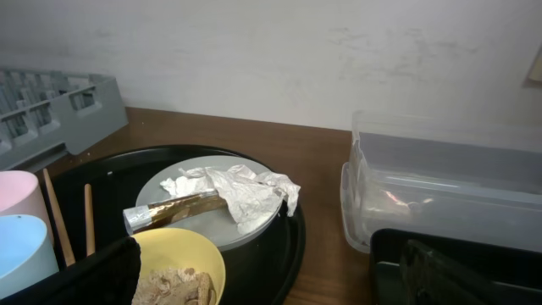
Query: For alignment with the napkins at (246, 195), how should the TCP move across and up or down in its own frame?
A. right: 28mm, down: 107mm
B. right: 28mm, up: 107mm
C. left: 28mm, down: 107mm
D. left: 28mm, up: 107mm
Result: C
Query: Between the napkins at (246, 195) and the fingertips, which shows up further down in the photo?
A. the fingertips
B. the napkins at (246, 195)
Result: A
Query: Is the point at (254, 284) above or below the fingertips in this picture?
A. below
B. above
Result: A
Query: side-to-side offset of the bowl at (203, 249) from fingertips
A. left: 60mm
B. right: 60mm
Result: A
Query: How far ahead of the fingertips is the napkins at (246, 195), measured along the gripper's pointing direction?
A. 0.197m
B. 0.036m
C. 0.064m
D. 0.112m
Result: A
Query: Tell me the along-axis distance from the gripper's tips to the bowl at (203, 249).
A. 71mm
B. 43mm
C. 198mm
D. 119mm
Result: D
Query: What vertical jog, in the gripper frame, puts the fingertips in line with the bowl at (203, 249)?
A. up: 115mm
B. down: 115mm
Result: B
